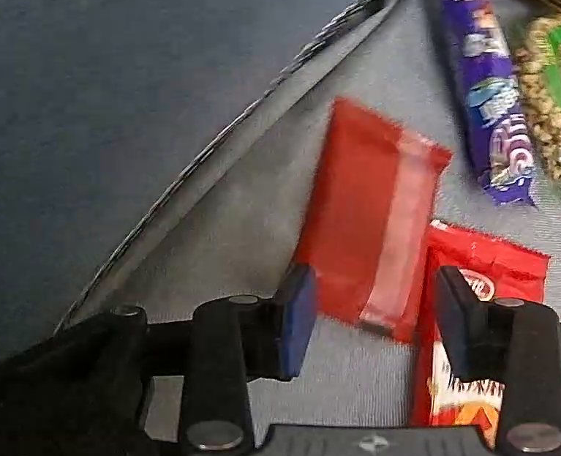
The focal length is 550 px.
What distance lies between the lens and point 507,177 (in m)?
0.22

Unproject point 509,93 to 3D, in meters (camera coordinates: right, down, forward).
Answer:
(0.098, -0.057, 0.214)

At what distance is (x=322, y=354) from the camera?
19.6cm

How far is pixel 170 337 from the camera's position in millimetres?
101

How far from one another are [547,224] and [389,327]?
0.10 metres

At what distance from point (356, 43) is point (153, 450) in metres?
0.20

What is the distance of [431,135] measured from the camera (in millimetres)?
229

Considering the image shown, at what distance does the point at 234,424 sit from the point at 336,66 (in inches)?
6.95

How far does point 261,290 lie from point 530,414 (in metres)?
0.13

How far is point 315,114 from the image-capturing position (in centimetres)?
20.8

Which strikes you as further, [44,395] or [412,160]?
[412,160]

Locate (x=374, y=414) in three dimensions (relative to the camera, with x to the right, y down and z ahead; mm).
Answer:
(33, 73, 199)

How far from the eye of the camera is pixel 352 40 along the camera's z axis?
0.22 m

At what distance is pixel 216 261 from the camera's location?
0.19 m

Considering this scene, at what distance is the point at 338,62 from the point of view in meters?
0.22

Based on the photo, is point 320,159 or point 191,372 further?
point 320,159

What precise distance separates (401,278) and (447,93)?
9.3cm

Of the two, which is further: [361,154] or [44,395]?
[361,154]

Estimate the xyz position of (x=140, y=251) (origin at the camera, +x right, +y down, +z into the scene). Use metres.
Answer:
(-0.047, 0.009, 0.177)

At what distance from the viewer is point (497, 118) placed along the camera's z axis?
0.704 ft

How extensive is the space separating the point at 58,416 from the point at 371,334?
0.494ft
